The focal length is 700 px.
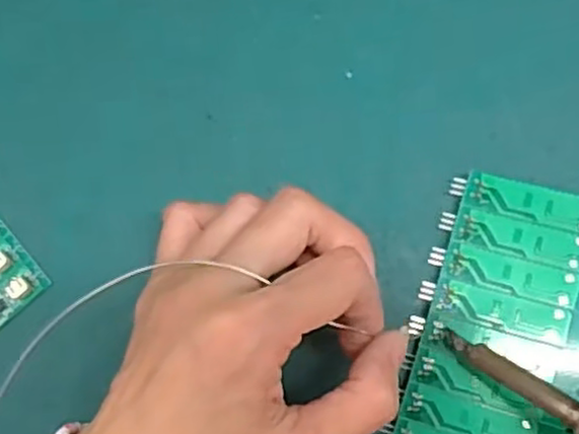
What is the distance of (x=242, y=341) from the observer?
0.20 metres

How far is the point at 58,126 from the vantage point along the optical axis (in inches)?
11.40

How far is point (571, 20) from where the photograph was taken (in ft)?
0.98

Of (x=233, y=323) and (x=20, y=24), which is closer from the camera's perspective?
(x=233, y=323)

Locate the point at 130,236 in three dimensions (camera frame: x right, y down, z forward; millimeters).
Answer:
(-66, 8, 281)

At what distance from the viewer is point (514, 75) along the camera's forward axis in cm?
29.4

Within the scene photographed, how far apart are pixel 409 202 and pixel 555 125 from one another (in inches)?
2.48

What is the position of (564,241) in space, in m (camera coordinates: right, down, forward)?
(0.100, 0.010, 0.273)

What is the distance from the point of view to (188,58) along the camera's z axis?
0.971 ft

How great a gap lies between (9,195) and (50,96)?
4.5 centimetres

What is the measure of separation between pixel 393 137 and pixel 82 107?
0.423 feet

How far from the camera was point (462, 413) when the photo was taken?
264 mm

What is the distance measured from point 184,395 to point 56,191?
0.12 m

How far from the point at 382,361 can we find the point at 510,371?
0.150ft

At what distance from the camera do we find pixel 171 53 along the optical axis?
297 millimetres

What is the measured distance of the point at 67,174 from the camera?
285mm

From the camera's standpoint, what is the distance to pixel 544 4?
0.30 m

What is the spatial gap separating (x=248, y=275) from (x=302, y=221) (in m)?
0.03

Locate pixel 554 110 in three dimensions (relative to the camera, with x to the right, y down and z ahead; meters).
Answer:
(0.101, -0.040, 0.292)
